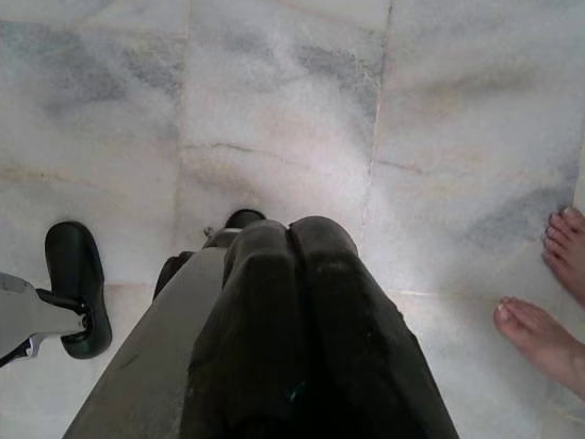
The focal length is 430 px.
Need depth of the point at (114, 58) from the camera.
~58.1 centimeters.

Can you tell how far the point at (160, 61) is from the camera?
~58.6 centimeters.

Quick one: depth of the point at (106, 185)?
~59.9 centimeters.

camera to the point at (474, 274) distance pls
~64.7 centimeters.

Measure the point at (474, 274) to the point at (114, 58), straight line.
~60.6 centimeters.

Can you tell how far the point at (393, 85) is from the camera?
~61.3 centimeters.

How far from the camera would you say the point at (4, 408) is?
~62.3 centimeters.

